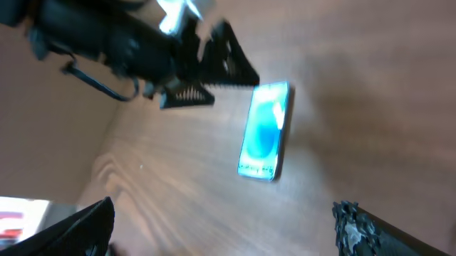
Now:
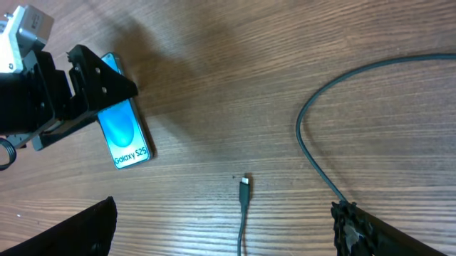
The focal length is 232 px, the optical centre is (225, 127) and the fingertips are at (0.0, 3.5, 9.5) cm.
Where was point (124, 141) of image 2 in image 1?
[257, 153]
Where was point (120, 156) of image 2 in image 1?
[246, 163]
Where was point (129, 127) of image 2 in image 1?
[269, 144]
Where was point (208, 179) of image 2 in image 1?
[316, 228]
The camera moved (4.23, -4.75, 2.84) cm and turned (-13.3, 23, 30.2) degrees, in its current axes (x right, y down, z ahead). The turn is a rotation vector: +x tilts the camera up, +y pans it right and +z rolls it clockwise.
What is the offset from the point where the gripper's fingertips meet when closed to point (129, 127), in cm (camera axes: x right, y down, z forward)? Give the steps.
Same point in image 1: (269, 144)
Lens distortion: small
Corrected for the turn = (269, 144) rotated by (13.3, -23, -30.2) degrees = (167, 91)
Shift in x = 167 - 129 = 38 px
Pixels from centre = 167 - 225 = -58 px
Depth = (focal length · move right - pixels from centre · move ahead) / shift = (232 · 4.23 - (-58) · 2.84) / 38 = (981.36 - (-164.72)) / 38 = 1146.08 / 38 = 30.2 cm
Right of the camera ≈ -12.7 cm
Down from the camera ≈ 0.0 cm
From the fingertips = (right, down, depth) - fingertips = (-12.7, 0.0, 30.2) - (0.0, 3.5, 9.5) = (-12.7, -3.5, 20.7) cm
Would the fingertips close on that exact spot? no
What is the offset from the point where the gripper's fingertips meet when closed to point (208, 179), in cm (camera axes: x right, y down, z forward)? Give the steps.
Same point in image 1: (316, 228)
Lens distortion: small
Corrected for the turn = (316, 228) rotated by (13.3, -23, -30.2) degrees = (240, 136)
Shift in y = 136 - 179 = -43 px
Pixels from centre = 136 - 127 = 9 px
Depth = (focal length · move down - pixels from centre · move ahead) / shift = (232 · (-4.75) - 9 · 2.84) / (-43) = (-1102 - 25.56) / (-43) = -1127.56 / (-43) = 26.2 cm
Right of the camera = (x - centre x) · depth / focal length = (208 - 225) · 26.2 / 232 = -1.9 cm
Down from the camera = (y - centre y) · depth / focal length = (179 - 127) · 26.2 / 232 = 5.9 cm
From the fingertips = (right, down, depth) - fingertips = (-1.9, 5.9, 26.2) - (0.0, 3.5, 9.5) = (-1.9, 2.4, 16.7) cm
Would the fingertips close on that exact spot? no
